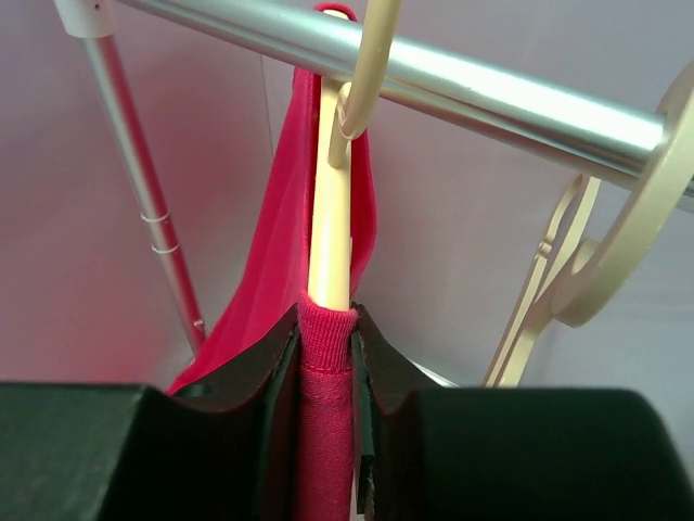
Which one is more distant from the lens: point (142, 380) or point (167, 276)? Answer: Point (142, 380) is further away.
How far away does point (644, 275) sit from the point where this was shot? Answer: Depth: 356 millimeters.
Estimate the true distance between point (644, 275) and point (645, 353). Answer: ~96 millimeters
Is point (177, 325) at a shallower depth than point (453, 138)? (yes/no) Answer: no
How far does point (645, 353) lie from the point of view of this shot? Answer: About 403 millimeters from the camera.
